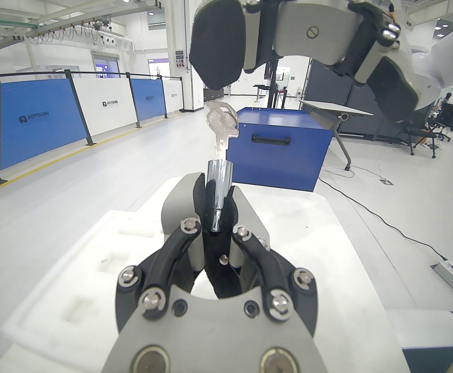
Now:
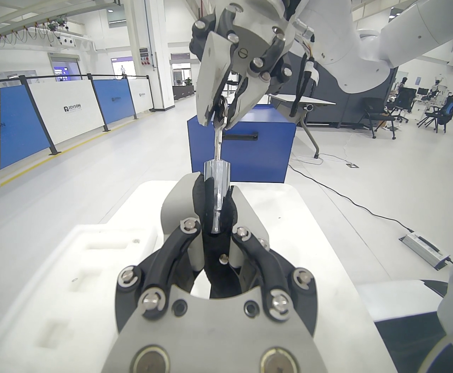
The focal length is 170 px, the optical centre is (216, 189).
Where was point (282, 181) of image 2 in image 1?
[311, 190]
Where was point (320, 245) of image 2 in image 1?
[350, 260]
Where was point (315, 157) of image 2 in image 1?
[346, 169]
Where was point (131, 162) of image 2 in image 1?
[158, 158]
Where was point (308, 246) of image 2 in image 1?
[336, 260]
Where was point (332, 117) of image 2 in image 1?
[367, 129]
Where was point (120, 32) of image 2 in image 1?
[159, 34]
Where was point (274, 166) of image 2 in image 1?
[304, 173]
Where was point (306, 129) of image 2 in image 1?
[338, 139]
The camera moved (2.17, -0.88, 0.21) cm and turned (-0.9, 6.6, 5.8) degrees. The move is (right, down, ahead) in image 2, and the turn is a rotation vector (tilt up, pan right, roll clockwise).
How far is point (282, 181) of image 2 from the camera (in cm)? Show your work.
In image 1: (311, 190)
Lens distortion: small
With the camera's turn undone = (311, 190) rotated by (0.9, -6.6, -5.8) degrees = (286, 179)
Parallax in x = 286 - 282 = 4 px, too small to triangulate
Depth by eye ~ 71.6 cm
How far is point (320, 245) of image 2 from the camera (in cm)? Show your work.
In image 1: (350, 260)
Lens distortion: too large to triangulate
Depth by eye ~ 40.2 cm
